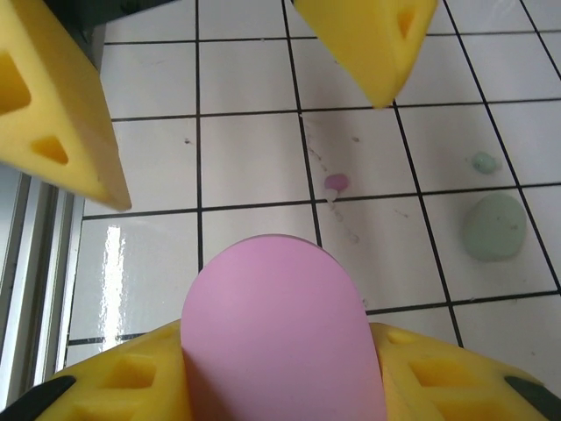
Operator: In this image, which is closer: pixel 263,355 or pixel 542,318? Use a full sentence.
Robot: Pixel 263,355 and pixel 542,318 differ in depth, and the closer of them is pixel 263,355.
Operator: At what distance from the camera does pixel 501,275 appear, in cm? Use a full sentence.
Robot: The camera sees pixel 501,275 at a depth of 29.3 cm.
Operator: In this picture, how far from the camera is pixel 123,245, in cm? Use a full sentence.
Robot: Seen from the camera, pixel 123,245 lies at a depth of 28.5 cm.
Operator: Give me the range from the camera to pixel 347,387. (in cm) Use a full sentence.
Robot: The estimated depth of pixel 347,387 from the camera is 6.0 cm.
